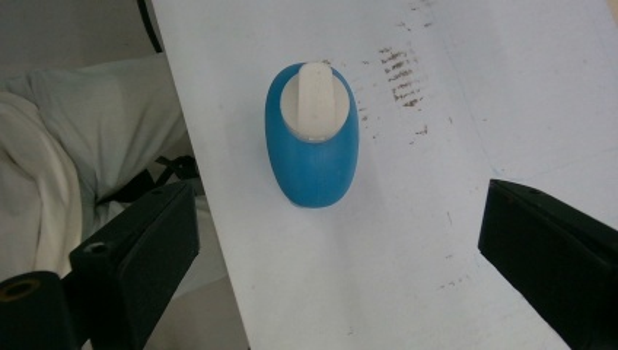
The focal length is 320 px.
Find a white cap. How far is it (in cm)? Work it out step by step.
Pixel: (314, 95)
Edges: (291, 79), (340, 128)
Apparent size = √((340 − 291)² + (128 − 79)²) = 69 px
True size ≈ 3.2 cm
Distance = focal length × true size / apparent size = 320 × 3.2 / 69 = 14.8 cm
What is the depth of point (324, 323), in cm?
32.2
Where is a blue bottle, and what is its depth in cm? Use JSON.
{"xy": [312, 117], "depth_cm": 14.3}
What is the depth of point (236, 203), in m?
0.33
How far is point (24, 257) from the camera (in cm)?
37.0
